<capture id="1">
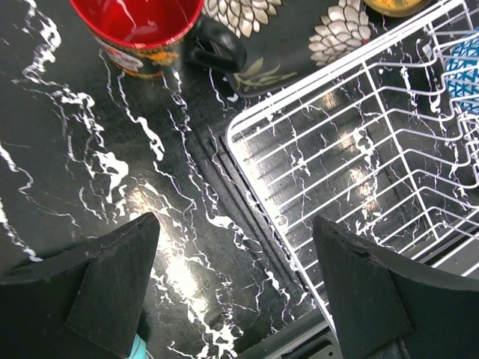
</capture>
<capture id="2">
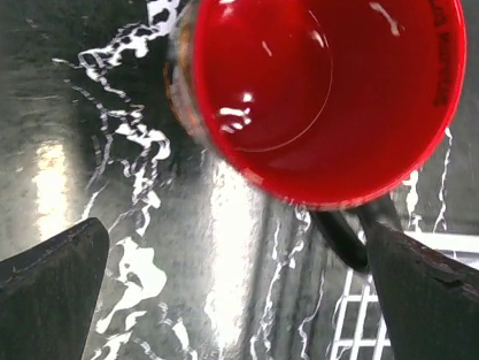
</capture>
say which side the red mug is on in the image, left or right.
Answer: right
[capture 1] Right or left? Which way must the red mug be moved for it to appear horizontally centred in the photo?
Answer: right
